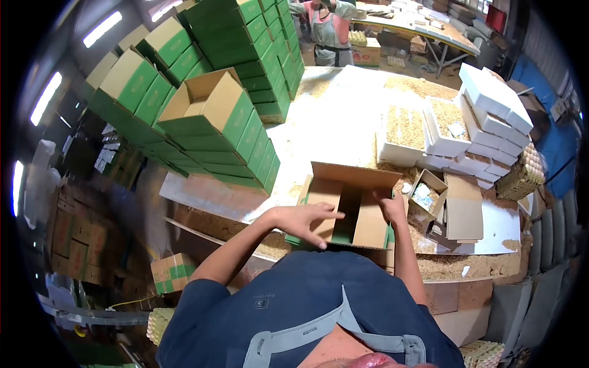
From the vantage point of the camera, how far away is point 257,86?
2.466ft

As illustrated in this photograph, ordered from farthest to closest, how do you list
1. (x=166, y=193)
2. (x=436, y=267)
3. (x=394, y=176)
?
(x=166, y=193)
(x=436, y=267)
(x=394, y=176)

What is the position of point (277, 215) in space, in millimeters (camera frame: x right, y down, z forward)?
(-51, 70, 382)

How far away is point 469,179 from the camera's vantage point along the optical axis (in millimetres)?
649

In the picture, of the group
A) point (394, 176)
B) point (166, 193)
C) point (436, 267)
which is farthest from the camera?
point (166, 193)

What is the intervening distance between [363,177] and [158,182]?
212.5 cm

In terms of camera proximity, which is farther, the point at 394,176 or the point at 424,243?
the point at 424,243

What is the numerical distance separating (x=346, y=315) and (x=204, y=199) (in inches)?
36.63

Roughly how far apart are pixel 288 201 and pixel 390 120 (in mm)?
574

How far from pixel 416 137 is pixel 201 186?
1.099 meters

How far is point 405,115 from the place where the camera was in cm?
70.5

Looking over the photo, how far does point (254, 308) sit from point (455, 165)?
3.026 ft

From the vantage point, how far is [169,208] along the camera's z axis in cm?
169.1

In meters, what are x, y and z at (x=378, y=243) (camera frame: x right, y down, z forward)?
(0.205, 0.166, 0.462)

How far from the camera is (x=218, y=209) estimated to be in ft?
2.881

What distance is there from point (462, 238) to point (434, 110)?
537mm

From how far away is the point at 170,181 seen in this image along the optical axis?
3.299 ft

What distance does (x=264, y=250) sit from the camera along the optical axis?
2.949 ft

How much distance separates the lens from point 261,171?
2.470ft

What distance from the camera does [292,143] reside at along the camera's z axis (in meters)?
0.973

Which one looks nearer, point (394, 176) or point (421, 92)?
point (394, 176)

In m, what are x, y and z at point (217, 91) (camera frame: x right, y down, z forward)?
(-0.235, -0.248, 0.437)
